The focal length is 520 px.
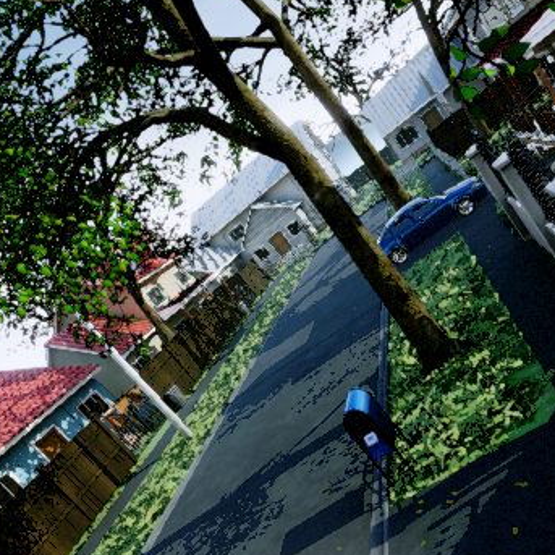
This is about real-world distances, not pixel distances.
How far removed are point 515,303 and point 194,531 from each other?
8.26 m

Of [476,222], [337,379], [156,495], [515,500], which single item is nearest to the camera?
[515,500]

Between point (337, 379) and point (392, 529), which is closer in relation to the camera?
point (392, 529)

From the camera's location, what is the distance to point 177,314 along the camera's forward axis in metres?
36.9

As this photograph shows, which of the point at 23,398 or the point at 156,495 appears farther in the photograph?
the point at 23,398

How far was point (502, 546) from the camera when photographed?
5107 mm

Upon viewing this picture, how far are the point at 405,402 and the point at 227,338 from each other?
76.6 ft

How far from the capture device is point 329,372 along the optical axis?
14032 millimetres

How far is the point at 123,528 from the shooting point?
1411 centimetres

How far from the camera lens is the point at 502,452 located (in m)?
6.38

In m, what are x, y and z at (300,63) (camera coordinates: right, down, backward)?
(1.06, -9.35, -24.55)

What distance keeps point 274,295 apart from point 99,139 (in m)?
24.7

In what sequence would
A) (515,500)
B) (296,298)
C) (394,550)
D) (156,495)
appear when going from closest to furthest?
1. (515,500)
2. (394,550)
3. (156,495)
4. (296,298)

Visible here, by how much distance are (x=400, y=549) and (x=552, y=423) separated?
98.3 inches

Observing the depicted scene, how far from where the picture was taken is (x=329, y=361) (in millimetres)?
14904

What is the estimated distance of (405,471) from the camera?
25.0 feet

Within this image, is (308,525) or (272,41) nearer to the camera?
(308,525)

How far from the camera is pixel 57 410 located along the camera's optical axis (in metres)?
24.5

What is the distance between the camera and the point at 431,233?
60.3 ft

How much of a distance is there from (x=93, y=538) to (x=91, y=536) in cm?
33

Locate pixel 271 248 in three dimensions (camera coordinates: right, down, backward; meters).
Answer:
(-0.55, -2.52, -49.87)

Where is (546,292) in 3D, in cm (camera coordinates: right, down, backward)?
(490, 30, -934)

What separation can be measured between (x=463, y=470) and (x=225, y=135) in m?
6.91
